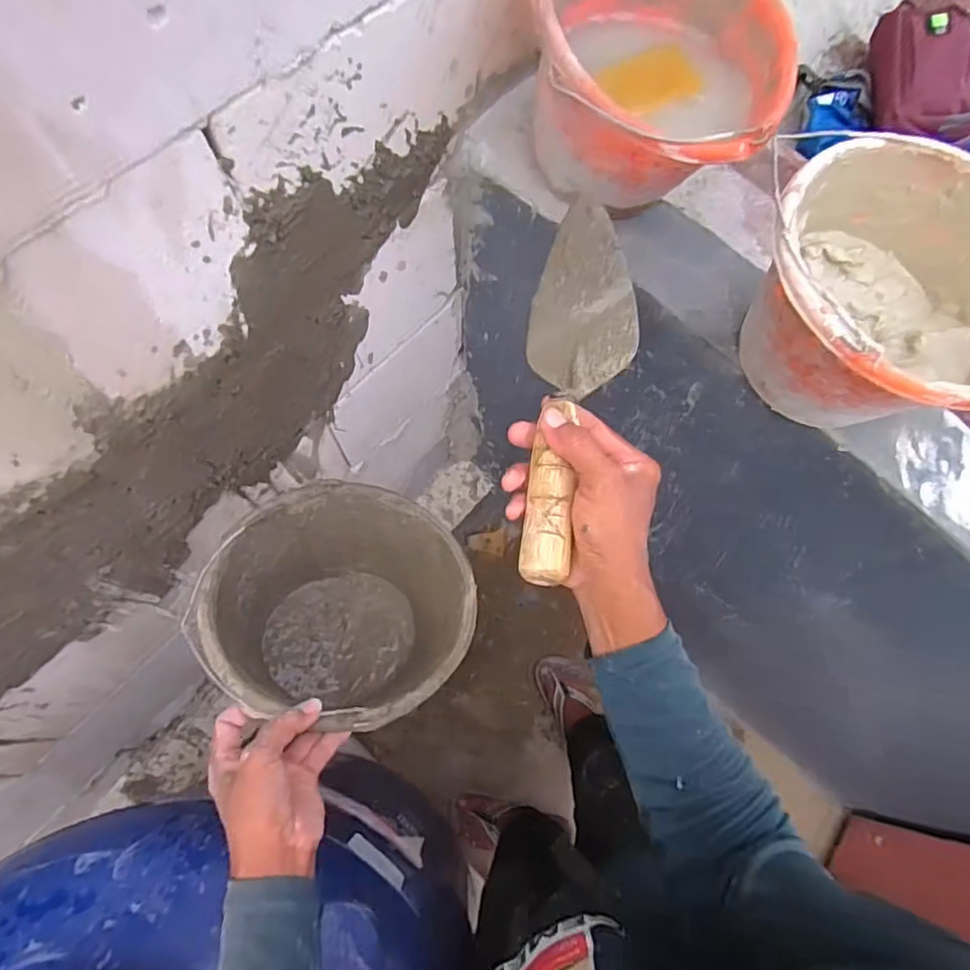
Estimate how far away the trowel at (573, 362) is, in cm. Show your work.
Opposite edges: (581, 198), (566, 581)
Actual span ≈ 28.8 cm
Apparent span = √((581 - 566)² + (581 - 198)²) = 383 px
Focal length ≈ 580 px
Distance from the camera = focal length × actual span / apparent span = 580 × 28.8 / 383 = 43.6 cm
